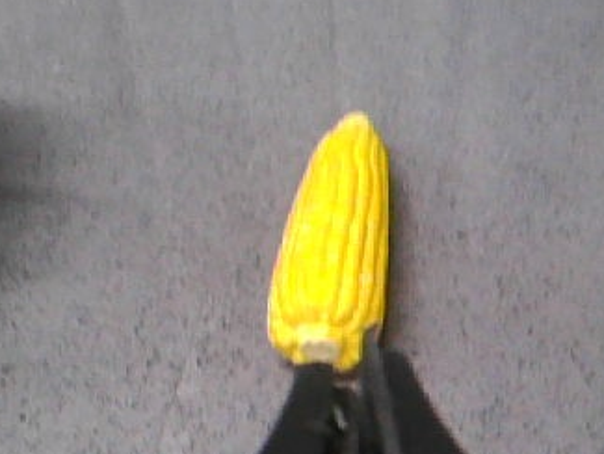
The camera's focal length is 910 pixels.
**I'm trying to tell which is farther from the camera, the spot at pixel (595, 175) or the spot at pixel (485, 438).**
the spot at pixel (595, 175)

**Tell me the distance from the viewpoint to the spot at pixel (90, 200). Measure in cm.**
about 51.6 centimetres

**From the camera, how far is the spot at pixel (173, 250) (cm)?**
about 47.9 centimetres

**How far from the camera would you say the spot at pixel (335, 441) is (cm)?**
about 9.3 centimetres

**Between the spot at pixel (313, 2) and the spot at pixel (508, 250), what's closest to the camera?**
the spot at pixel (508, 250)

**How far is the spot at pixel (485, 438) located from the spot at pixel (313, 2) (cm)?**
about 41.9 centimetres

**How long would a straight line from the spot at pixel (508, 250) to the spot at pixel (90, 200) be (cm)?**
about 23.1 centimetres

